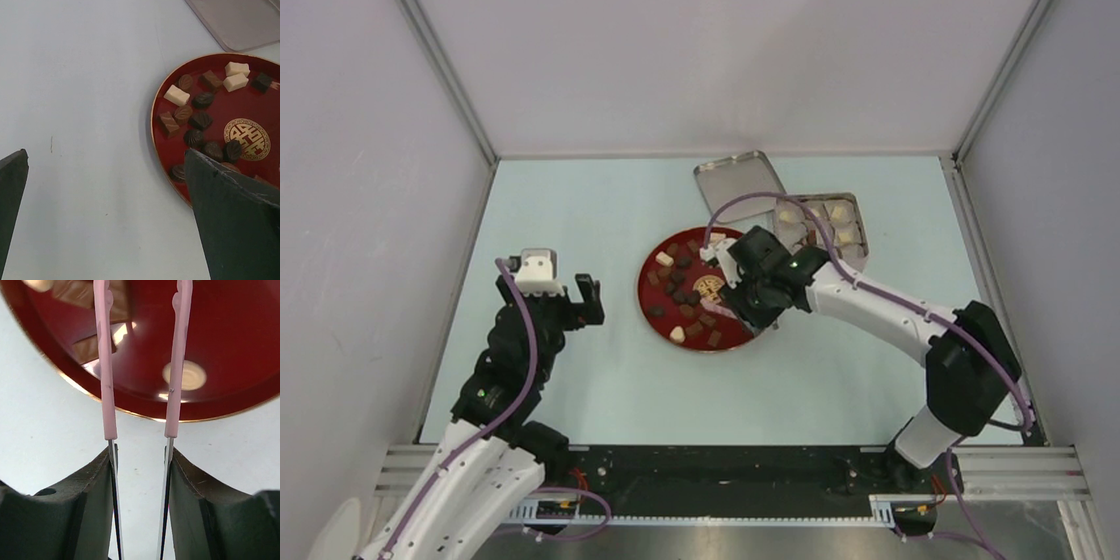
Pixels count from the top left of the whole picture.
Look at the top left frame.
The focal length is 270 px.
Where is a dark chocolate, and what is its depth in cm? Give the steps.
Location: (202, 100)
Opposite edges: (191, 100), (212, 100)
Size in the image = 212 − 191 = 21 px
Real size ≈ 3.3 cm
Distance from the camera = focal length × real size ÷ size in the image = 270 × 3.3 ÷ 21 = 42.4 cm
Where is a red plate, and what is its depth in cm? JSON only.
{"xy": [278, 122], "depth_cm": 41.9}
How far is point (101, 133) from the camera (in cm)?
39.8
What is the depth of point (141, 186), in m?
0.363
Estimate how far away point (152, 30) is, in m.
0.510
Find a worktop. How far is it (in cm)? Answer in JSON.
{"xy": [58, 60], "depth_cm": 46.2}
